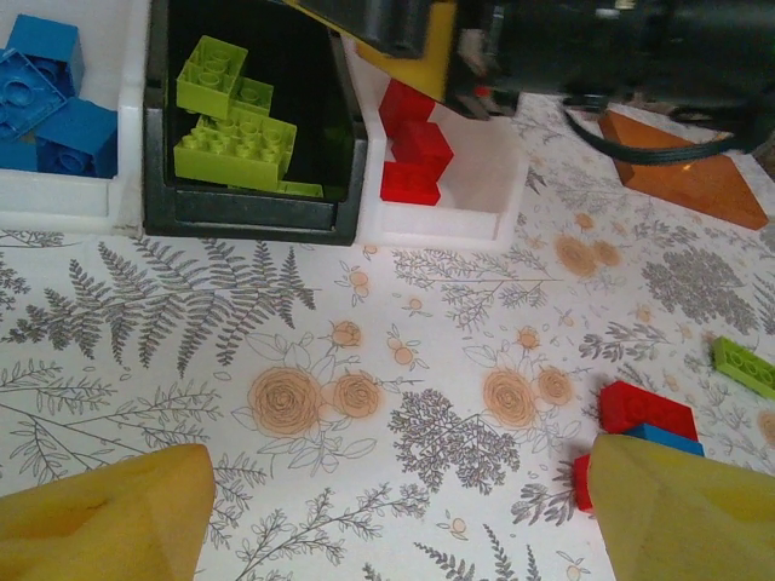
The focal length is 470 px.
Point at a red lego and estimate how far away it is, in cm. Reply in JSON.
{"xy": [627, 406], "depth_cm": 31.6}
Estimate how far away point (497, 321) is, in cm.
34.6
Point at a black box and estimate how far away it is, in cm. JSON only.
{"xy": [294, 55], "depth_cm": 35.4}
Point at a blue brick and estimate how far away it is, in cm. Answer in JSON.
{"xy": [50, 42], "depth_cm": 28.8}
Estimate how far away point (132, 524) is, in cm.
6.7
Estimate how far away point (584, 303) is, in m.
0.39
